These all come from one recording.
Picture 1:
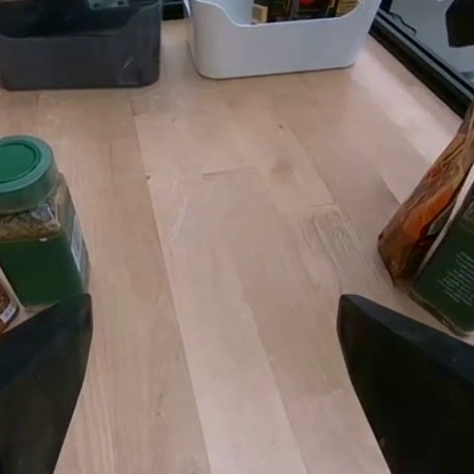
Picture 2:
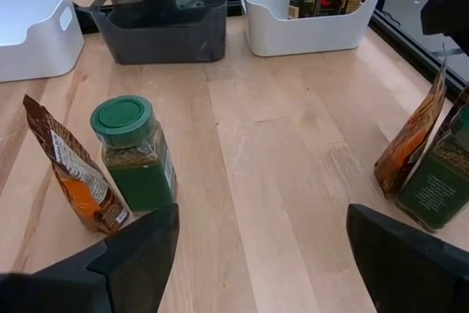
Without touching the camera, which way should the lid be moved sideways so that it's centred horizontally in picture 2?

right

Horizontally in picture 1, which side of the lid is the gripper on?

right

